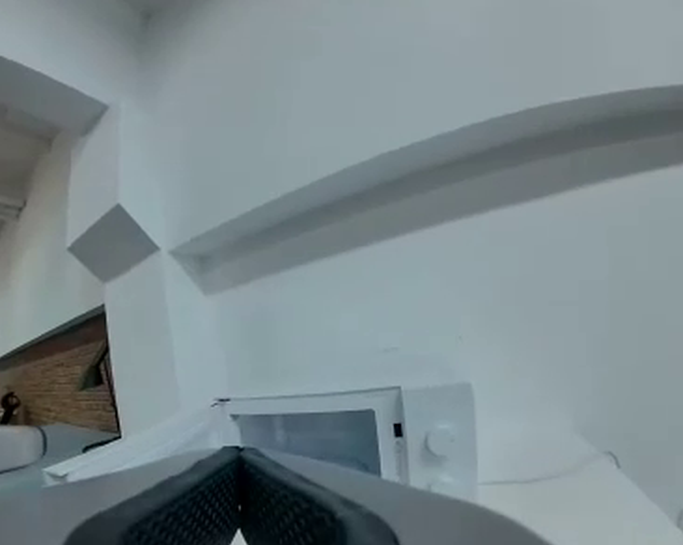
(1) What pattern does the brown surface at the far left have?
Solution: A brick pattern
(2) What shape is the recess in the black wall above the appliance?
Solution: The wall is white, not black; the recess is long and narrow
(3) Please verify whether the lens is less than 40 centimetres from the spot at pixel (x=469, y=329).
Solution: No
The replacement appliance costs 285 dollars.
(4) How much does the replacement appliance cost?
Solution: The replacement appliance costs 285 dollars.
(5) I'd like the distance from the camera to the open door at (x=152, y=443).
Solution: 28.1 centimetres
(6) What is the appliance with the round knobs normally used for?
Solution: Heating food
